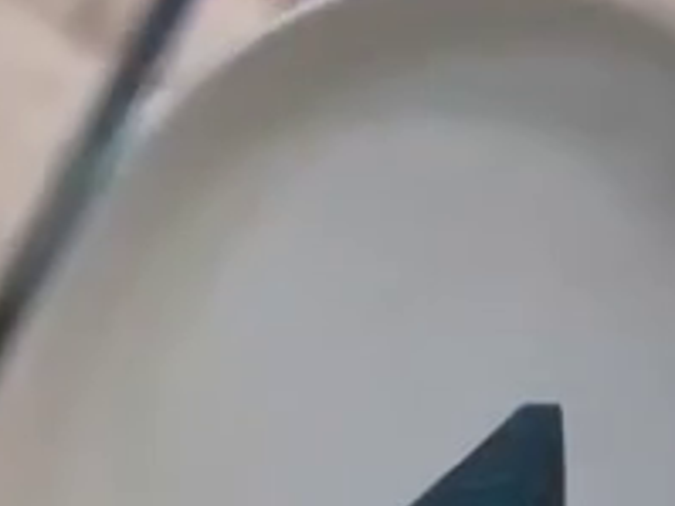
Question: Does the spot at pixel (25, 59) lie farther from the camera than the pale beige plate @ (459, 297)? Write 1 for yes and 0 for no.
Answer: 1

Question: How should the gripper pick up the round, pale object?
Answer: Grip it gently by its rim.

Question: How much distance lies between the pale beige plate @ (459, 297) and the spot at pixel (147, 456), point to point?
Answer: 77mm

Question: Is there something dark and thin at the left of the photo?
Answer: Yes, a dark, thin, blurry shape runs along the left side.

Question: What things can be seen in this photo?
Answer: A pale plate, a dark strip, a dark blue gripper tip and a beige surface.

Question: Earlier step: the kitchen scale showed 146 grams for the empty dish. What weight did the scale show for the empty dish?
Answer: 146 grams

